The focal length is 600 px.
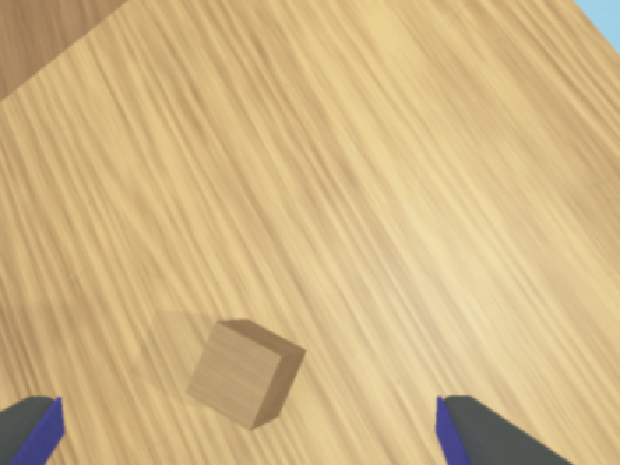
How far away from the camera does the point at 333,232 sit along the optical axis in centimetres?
28.6

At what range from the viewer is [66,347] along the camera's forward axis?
326 millimetres

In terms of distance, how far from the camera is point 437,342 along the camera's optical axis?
267mm

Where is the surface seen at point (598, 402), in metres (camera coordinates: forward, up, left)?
(0.245, -0.067, -0.113)

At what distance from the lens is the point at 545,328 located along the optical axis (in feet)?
0.833

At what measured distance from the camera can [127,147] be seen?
0.327 metres

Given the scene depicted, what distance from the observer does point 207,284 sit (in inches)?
11.96

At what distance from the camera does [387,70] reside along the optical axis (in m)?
0.286

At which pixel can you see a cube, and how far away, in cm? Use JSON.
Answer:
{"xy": [246, 372], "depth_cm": 25.7}

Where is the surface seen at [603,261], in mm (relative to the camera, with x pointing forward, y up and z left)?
(250, -12, -119)

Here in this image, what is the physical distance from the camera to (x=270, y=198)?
298mm

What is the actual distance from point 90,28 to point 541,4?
0.805ft
